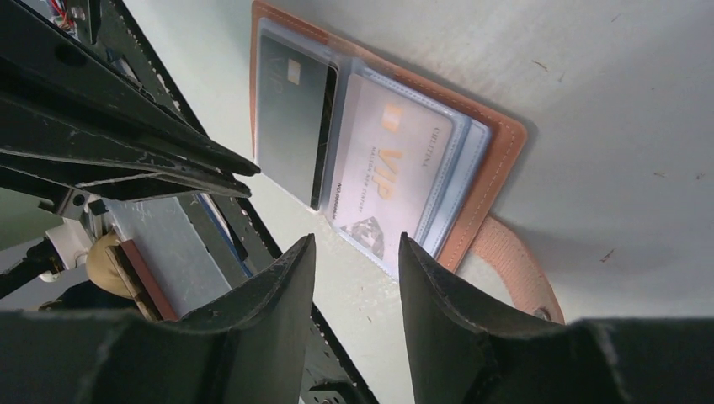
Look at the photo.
Say whether the arm needs to shift left or right to align with the pale credit card located at [395, 134].
Looks like right.
Compute the distance between the fingertips and the black credit card located at [295, 77].
The gap is 91 mm.
How far should the end effector advance along its axis to be level with the pale credit card located at [395, 134]?
It's 41 mm.
